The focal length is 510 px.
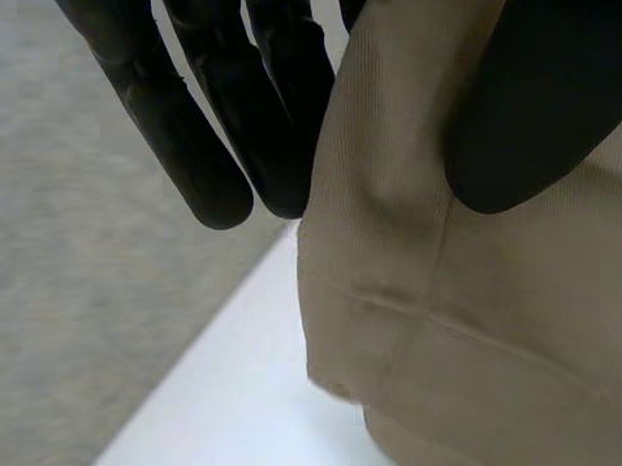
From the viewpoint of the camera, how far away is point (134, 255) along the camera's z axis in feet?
1.743

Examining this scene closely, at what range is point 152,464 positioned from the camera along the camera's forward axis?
1.487ft

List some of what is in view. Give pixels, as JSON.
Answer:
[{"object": "tan cloth", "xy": [558, 361]}]

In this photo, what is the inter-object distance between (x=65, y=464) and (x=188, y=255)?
0.228m

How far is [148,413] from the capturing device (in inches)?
20.34

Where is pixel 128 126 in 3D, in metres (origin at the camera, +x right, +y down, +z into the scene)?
(-0.181, -0.106, 0.522)

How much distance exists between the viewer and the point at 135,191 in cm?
52.9

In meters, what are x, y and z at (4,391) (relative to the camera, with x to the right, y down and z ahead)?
(-0.278, 0.144, 0.488)

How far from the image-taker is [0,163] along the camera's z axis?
47.8cm

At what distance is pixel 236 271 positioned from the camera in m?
0.577

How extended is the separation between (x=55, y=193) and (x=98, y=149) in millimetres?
57

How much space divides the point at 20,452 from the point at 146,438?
116 mm

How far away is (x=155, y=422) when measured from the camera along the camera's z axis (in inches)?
19.59

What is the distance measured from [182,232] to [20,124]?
17.7 cm

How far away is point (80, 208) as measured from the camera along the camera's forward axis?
507 millimetres
